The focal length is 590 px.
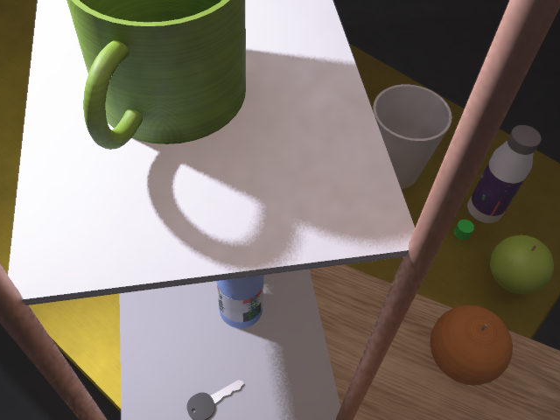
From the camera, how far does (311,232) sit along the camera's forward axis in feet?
1.00

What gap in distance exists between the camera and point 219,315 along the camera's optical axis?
2.002 ft

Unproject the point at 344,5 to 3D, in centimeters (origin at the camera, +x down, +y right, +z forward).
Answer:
(-84.4, 26.6, 242.1)

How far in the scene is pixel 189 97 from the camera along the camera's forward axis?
1.018 ft

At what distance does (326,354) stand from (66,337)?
264 millimetres

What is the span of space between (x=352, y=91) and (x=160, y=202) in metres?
0.14

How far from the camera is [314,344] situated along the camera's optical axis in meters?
0.60

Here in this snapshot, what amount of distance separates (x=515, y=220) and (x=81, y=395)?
538mm

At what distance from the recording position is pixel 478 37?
2.34 metres

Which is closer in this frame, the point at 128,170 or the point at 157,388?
the point at 128,170

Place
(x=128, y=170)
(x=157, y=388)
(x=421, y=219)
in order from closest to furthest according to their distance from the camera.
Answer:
(x=421, y=219), (x=128, y=170), (x=157, y=388)

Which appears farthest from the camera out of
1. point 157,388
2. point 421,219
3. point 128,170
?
point 157,388

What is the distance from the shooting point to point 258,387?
56.8 centimetres

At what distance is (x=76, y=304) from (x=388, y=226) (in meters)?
0.42

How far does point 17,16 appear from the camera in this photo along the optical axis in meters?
0.89

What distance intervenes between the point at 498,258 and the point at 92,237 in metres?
0.47

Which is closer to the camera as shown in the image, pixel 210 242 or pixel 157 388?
pixel 210 242

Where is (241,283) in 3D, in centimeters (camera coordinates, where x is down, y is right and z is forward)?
(6.7, -3.5, 53.6)

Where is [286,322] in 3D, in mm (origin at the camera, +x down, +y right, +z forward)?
(117, 7, 609)

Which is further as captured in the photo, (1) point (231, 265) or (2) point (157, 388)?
(2) point (157, 388)

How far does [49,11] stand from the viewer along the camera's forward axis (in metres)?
0.40

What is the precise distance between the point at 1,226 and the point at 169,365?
0.871 ft

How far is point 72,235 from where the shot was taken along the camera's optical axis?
297 millimetres
